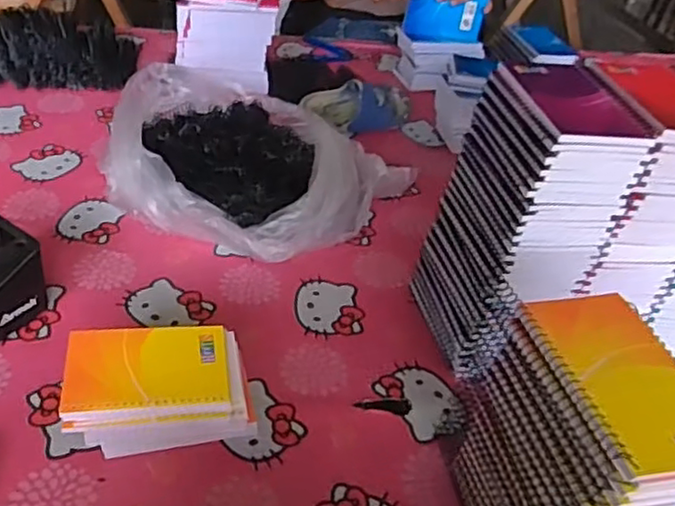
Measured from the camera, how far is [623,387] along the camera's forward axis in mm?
442

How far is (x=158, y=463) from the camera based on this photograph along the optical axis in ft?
1.87

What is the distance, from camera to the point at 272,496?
22.47 inches

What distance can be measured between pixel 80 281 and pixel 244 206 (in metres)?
0.20

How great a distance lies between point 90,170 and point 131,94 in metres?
0.12

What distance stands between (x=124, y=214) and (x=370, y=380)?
36.5cm

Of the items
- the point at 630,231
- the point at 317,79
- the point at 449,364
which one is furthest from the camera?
the point at 317,79

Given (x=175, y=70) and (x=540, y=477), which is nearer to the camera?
(x=540, y=477)

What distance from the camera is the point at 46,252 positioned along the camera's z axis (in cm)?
73.0

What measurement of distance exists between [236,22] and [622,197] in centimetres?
64.2

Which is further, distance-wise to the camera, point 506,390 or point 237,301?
point 237,301

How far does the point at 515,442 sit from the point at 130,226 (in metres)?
0.50

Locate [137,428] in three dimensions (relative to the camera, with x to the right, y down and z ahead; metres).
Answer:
(-0.162, 0.139, 0.538)

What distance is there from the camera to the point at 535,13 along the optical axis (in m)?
2.58

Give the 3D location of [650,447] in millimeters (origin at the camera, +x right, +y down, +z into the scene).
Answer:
(181, 111, 424)

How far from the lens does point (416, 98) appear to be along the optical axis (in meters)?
1.19

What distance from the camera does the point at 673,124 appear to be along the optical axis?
1.821 feet

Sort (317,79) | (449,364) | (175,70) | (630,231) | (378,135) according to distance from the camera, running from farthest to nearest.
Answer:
(317,79)
(378,135)
(175,70)
(449,364)
(630,231)

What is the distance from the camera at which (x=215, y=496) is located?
558 millimetres

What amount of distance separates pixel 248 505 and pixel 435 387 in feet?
0.72

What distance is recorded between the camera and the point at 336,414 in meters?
0.64

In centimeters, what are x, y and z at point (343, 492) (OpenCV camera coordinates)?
(0.2, 19.7, 58.5)
